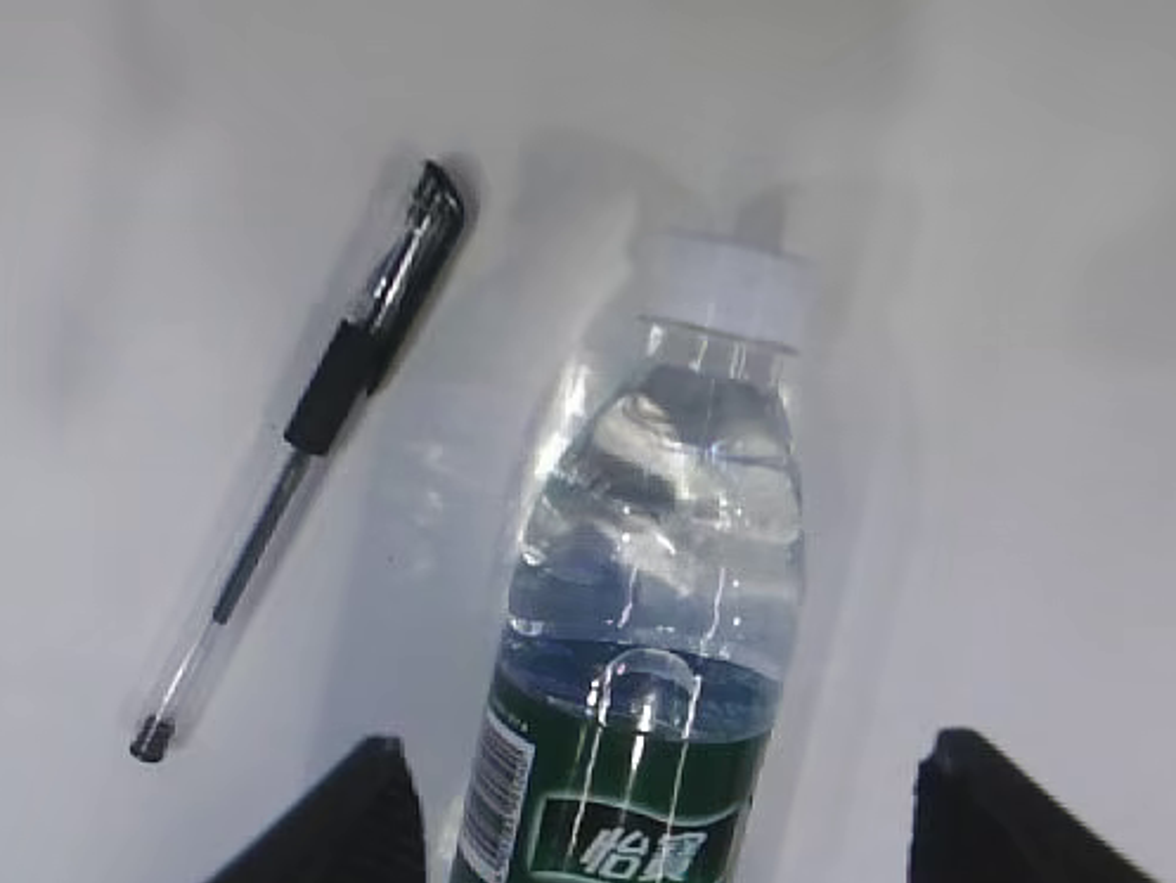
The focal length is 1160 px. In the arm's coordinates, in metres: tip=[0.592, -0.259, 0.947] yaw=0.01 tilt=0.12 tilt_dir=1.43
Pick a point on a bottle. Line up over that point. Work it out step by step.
Bottle: at (656, 578)
Where the gripper would land: (642, 496)
Error right in the image ≈ 0.003 m
Error up in the image ≈ -0.015 m
Image right, in the arm's axes = (cos(yaw), sin(yaw)) = (cos(0.01), sin(0.01)) = (1.000, 0.010)
Image up, in the arm's axes = (-sin(yaw), cos(yaw)) = (-0.010, 1.000)
Move = error right * image right + error up * image up = 0.003 * (1.000, 0.010) + (-0.015) * (-0.010, 1.000) = (0.003, -0.015) m
Goal = tip + move = (0.592, -0.259) + (0.003, -0.015) = (0.595, -0.274) m
Length of the move = sqrt(0.003^2 + (-0.015)^2) = 0.015 m
Lined up before the move (within 0.02 m)? 0.015 < 0.02, so yes
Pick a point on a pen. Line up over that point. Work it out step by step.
Pen: at (372, 330)
Where the gripper would land: (642, 496)
Error right in the image ≈ -0.057 m
Error up in the image ≈ 0.025 m
Image right, in the arm's axes = (cos(yaw), sin(yaw)) = (cos(0.01), sin(0.01)) = (1.000, 0.010)
Image up, in the arm's axes = (-sin(yaw), cos(yaw)) = (-0.010, 1.000)
Move = error right * image right + error up * image up = -0.057 * (1.000, 0.010) + 0.025 * (-0.010, 1.000) = (-0.057, 0.024) m
Goal = tip + move = (0.592, -0.259) + (-0.057, 0.024) = (0.535, -0.235) m
Length of the move = sqrt((-0.057)^2 + 0.024^2) = 0.062 m
Lined up before the move (within 0.02 m)? 0.062 >= 0.02, so no
